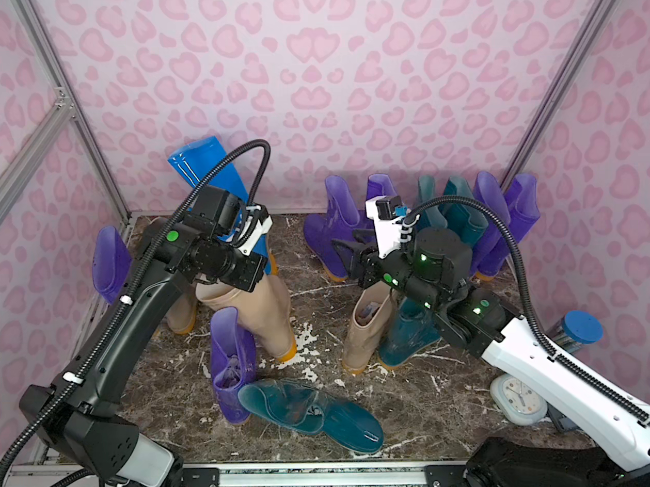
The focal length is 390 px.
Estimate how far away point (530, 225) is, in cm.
86.4
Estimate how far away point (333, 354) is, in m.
0.93
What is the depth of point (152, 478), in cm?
60.9
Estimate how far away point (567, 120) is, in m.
0.94
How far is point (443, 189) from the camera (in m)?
0.95
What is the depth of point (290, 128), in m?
1.05
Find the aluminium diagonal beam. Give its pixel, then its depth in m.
(61, 112), 0.907 m
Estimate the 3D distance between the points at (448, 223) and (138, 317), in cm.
66.1
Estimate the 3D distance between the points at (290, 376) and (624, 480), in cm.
60.4
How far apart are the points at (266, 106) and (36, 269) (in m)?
0.67
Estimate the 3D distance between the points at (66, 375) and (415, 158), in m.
1.02
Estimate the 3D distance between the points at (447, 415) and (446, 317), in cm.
44.9
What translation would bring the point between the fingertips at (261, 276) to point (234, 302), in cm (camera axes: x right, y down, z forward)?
-4.6, 4.2, -4.0
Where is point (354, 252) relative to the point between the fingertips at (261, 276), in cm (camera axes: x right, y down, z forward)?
15.5, -4.9, -13.1
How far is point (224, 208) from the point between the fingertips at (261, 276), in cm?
21.1
